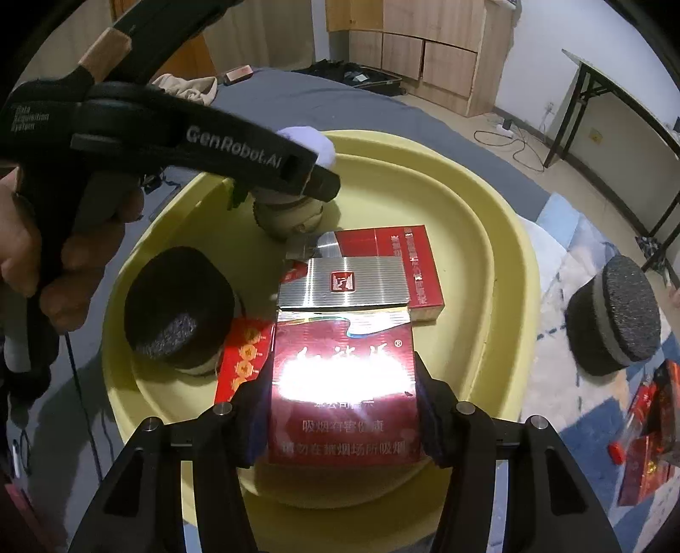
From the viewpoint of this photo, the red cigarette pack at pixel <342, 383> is 94 mm away.
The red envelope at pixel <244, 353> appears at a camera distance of 123 mm.
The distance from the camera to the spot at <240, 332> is 129 mm.
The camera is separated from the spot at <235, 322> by 132 mm.
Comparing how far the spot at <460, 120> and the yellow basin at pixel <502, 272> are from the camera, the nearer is the yellow basin at pixel <502, 272>.
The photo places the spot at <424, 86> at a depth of 1256 mm.
